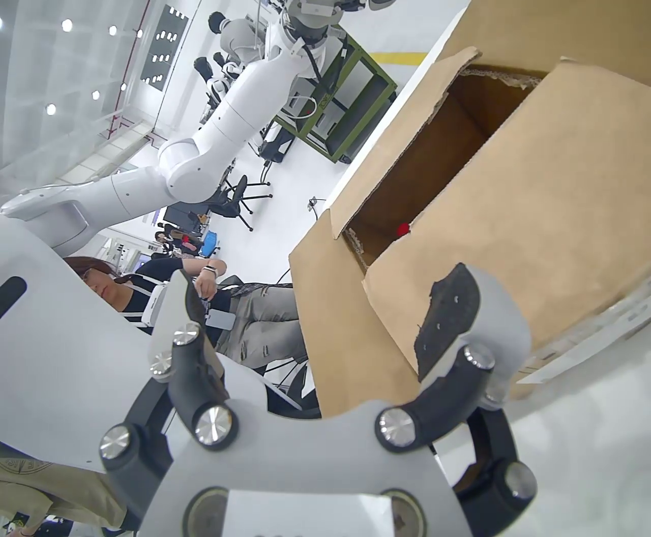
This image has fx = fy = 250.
How distant is the surface at (116, 398) from the surface at (567, 431) (cm)? 54.4
What's the distance to the surface at (454, 412) from the camera position (cm)? 6.1
whats closer to the camera the surface at (567, 431) or the surface at (501, 305) surface at (501, 305)
what's the real distance the surface at (201, 355) to the surface at (403, 12)
Answer in cm. 320.8
What depth does the camera see the surface at (201, 355) at (cm)? 7.9
The surface at (403, 12) vs the surface at (227, 284): how much deeper into the scene is the first (cm)? 80.9
